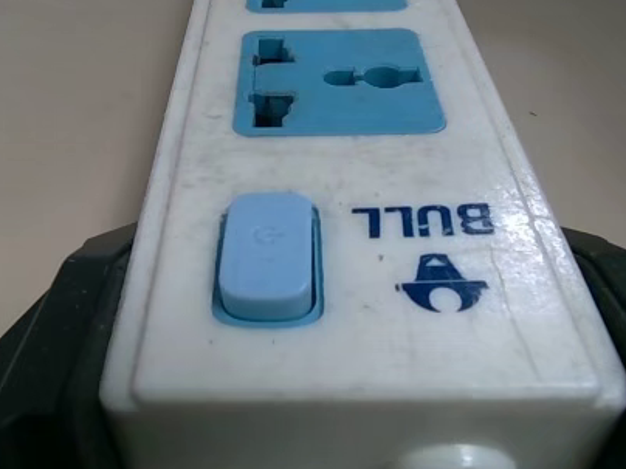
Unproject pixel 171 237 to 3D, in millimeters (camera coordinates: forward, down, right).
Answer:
(77, 0, -18)

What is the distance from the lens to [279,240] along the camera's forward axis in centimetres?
7.3

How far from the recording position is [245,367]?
6.5 cm

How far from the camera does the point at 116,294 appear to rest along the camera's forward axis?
75 millimetres

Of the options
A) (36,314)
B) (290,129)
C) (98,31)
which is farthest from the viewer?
(98,31)

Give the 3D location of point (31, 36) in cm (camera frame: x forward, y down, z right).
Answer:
(17.3, -5.9, -8.4)

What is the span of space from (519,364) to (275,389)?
0.085 feet

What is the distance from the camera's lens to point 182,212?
80mm

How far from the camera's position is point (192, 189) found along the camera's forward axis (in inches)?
3.28

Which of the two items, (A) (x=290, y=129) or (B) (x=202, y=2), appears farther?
(B) (x=202, y=2)

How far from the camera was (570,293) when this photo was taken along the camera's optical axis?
2.83 inches

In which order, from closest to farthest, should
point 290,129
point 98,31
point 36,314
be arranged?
point 36,314
point 290,129
point 98,31

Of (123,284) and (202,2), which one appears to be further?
(202,2)

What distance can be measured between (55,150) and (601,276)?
0.12 meters

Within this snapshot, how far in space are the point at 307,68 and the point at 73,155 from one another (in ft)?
0.21

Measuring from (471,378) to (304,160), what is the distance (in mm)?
38

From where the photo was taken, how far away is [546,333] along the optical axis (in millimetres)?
69

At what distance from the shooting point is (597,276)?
7.7cm

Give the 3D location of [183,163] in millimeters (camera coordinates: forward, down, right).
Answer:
(87, -10, -19)

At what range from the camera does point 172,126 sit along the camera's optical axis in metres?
0.09

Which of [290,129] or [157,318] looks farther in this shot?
[290,129]

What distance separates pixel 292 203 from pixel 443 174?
2.3 cm
